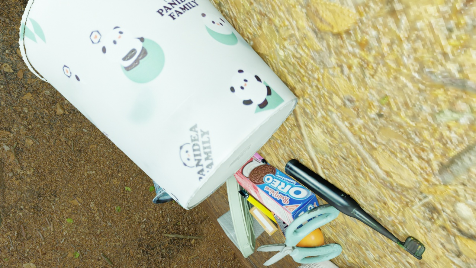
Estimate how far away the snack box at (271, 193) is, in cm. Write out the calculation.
Edges: (245, 163), (305, 212)
Real span across the view ≈ 14.2 cm
Span in the image = sqrt((305 - 245)^2 + (212 - 163)^2) = 77 px
Focal length ≈ 340 px
Distance from the camera = focal length * real span / span in the image = 340 * 14.2 / 77 = 62.7 cm
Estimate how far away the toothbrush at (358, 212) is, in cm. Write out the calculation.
Edges: (286, 164), (422, 254)
Real span across the view ≈ 21.4 cm
Span in the image = sqrt((422 - 286)^2 + (254 - 164)^2) = 163 px
Distance from the camera = focal length * real span / span in the image = 340 * 21.4 / 163 = 44.6 cm
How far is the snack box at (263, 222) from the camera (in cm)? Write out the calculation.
Edges: (252, 207), (274, 232)
Real span across the view ≈ 8.4 cm
Span in the image = sqrt((274 - 252)^2 + (232 - 207)^2) = 33 px
Distance from the camera = focal length * real span / span in the image = 340 * 8.4 / 33 = 86.5 cm
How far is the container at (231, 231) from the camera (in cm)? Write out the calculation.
Edges: (217, 219), (239, 248)
Real span across the view ≈ 10.3 cm
Span in the image = sqrt((239 - 217)^2 + (248 - 219)^2) = 36 px
Distance from the camera = focal length * real span / span in the image = 340 * 10.3 / 36 = 97.3 cm
